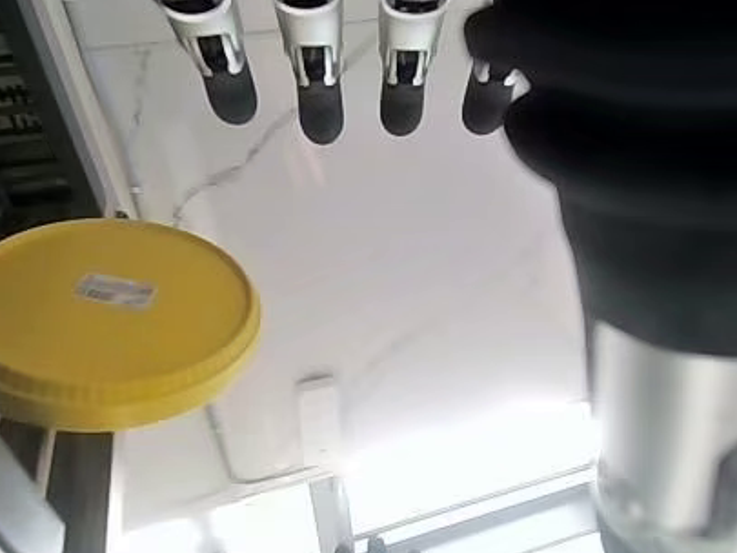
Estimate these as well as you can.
200 centimetres — is the surface at (x=355, y=219) closer than that to the camera?
a. No
b. Yes
b
Please give distance of the surface at (x=395, y=295) from the surface at (x=24, y=484).
a. 67.5 centimetres
b. 34.7 centimetres
a
Range to the surface at (x=395, y=295)?
a. 89.6 centimetres
b. 164.9 centimetres
c. 48.7 centimetres
a
The surface at (x=643, y=517) vs the surface at (x=232, y=339): is the first one nearer the camera?
a. No
b. Yes
b
Depth difference? the surface at (x=244, y=335) vs. the surface at (x=106, y=415).
a. 3.1 centimetres
b. 6.0 centimetres
b
